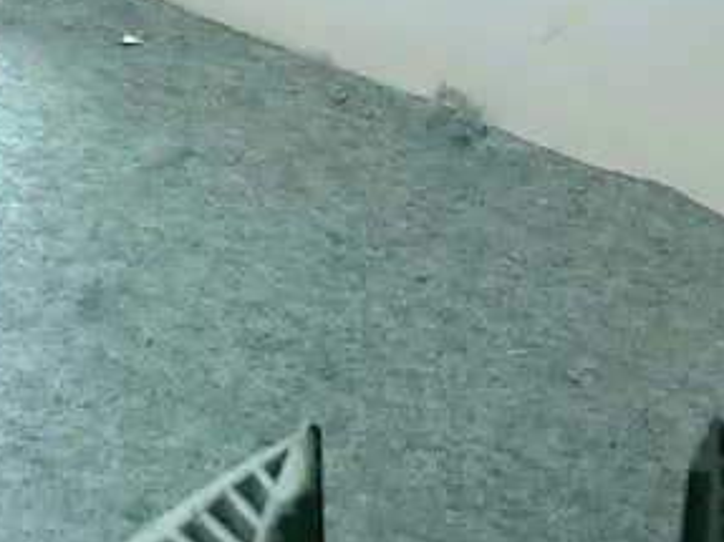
| the point at (589, 46) range from camera | 51 cm. |
| sensor-to-point at (472, 444) distance | 35 cm. |
| depth reading for the point at (329, 205) | 44 cm. |
| distant one of the point at (556, 160), the point at (364, 389) | The point at (556, 160). |
| the point at (107, 205) distance to camera | 42 cm. |
| depth of the point at (475, 507) | 33 cm. |
